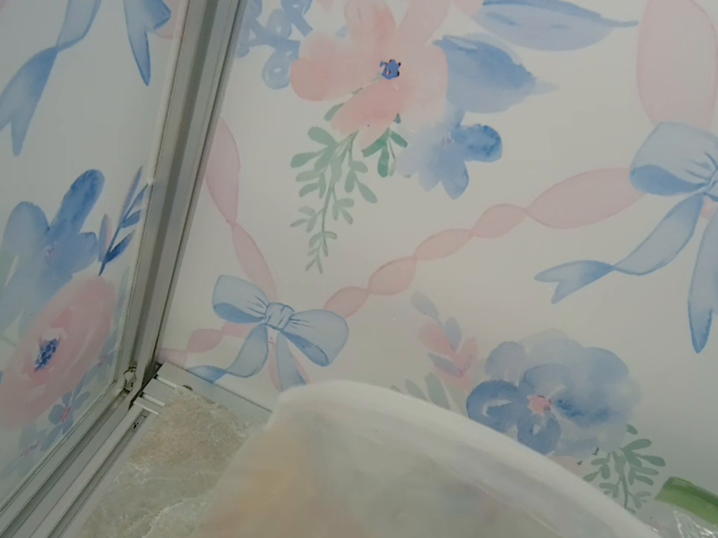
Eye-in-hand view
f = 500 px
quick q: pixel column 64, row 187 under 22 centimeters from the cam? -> Nope.
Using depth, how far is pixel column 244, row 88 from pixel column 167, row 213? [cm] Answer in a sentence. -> The segment joining pixel column 244, row 88 and pixel column 167, row 213 has a length of 11.8 centimeters.
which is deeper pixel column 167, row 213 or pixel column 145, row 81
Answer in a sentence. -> Comparing pixel column 167, row 213 with pixel column 145, row 81, the object at greater depth is pixel column 167, row 213.
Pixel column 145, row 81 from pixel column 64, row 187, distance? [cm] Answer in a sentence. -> From pixel column 145, row 81 to pixel column 64, row 187 it is 9.5 centimeters.
